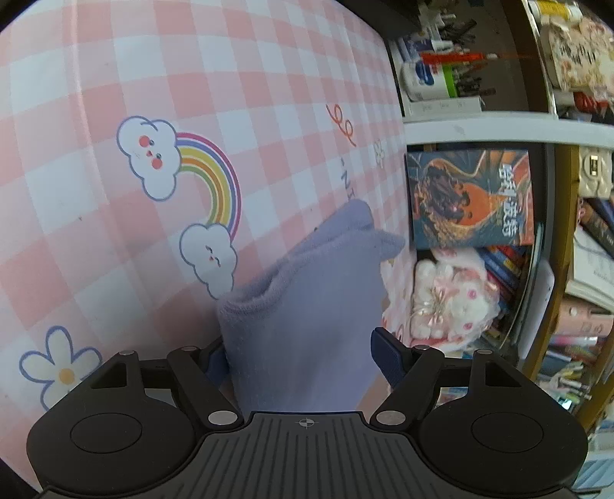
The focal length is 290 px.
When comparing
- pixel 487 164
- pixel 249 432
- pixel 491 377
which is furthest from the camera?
pixel 487 164

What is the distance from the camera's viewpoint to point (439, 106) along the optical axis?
1.461 ft

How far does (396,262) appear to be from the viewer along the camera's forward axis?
1.373 ft

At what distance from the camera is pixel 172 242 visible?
12.3 centimetres

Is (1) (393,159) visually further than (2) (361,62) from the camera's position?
Yes

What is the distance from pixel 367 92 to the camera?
12.00 inches

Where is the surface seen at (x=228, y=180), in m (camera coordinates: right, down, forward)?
(-0.044, -0.046, 0.148)

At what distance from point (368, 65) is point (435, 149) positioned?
19.9 cm

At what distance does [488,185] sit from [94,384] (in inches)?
20.65

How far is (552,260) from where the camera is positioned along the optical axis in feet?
1.475

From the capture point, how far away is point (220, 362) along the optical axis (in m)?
0.118

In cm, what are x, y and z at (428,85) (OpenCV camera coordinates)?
(22.6, -33.5, 42.6)

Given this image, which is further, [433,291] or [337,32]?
[433,291]

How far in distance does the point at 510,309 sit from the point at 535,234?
20.0 cm

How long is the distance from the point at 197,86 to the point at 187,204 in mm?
65

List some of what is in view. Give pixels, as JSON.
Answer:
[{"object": "lavender cloth", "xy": [303, 330]}]

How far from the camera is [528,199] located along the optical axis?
376mm

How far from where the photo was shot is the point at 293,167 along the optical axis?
0.196m
